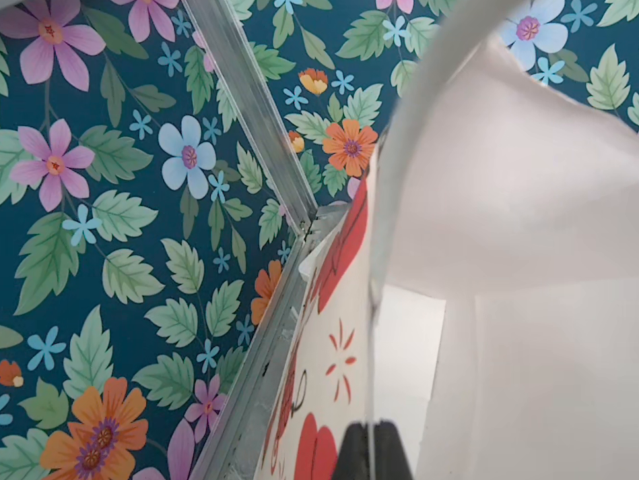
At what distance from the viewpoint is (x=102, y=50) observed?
1.426ft

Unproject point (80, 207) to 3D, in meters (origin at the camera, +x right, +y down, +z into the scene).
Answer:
(-0.201, -0.029, 0.416)

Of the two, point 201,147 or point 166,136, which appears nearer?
point 166,136

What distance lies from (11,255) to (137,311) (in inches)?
4.83

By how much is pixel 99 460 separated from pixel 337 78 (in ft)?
1.433

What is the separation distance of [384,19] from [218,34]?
198mm

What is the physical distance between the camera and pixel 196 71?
54.2 cm

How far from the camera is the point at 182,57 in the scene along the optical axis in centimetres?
52.1

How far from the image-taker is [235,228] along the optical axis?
59.3cm

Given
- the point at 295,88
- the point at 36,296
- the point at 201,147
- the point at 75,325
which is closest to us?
the point at 36,296

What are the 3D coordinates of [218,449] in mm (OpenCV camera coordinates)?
(-96, 191, 488)

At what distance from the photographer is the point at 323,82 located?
57.1 centimetres

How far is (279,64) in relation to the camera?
1.886 ft

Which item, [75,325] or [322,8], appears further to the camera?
[322,8]

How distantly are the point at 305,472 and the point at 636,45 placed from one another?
0.527 metres

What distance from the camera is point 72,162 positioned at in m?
0.410

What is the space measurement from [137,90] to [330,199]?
0.314m

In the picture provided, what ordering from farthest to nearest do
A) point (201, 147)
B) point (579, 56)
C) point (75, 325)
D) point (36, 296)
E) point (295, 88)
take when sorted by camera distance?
point (295, 88), point (201, 147), point (579, 56), point (75, 325), point (36, 296)

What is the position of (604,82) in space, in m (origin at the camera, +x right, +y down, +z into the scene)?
(0.323, -0.166, 0.461)

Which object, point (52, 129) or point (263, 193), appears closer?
point (52, 129)

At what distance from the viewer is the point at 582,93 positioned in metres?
0.478

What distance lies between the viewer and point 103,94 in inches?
17.18

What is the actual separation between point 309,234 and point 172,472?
31.7cm
